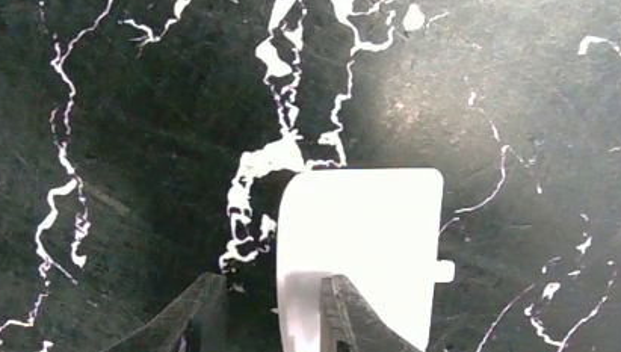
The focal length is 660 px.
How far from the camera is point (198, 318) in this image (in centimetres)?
11.3

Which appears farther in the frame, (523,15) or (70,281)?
(70,281)

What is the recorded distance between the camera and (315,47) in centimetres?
13.0

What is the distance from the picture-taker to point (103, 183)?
14.0cm

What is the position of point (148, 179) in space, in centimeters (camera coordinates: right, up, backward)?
(-3.5, -0.1, -14.0)

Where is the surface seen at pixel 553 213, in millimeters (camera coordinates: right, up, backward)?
(54, -9, -146)

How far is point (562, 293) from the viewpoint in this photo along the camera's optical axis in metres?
0.155

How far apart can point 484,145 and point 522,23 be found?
0.084 ft

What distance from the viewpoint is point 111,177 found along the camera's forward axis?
140 millimetres

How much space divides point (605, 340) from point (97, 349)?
12.6cm

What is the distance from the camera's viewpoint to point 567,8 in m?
0.128

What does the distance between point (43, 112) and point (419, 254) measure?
0.086 meters

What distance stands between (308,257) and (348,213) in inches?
0.54

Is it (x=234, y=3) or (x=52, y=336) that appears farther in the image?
(x=52, y=336)

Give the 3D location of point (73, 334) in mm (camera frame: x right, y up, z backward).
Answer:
(-58, -39, -156)

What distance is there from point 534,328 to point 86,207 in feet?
0.359

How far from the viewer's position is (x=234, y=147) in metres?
0.138

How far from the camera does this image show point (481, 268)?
0.497 ft

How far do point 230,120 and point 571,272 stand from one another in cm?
8.7

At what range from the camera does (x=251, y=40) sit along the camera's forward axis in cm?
12.9
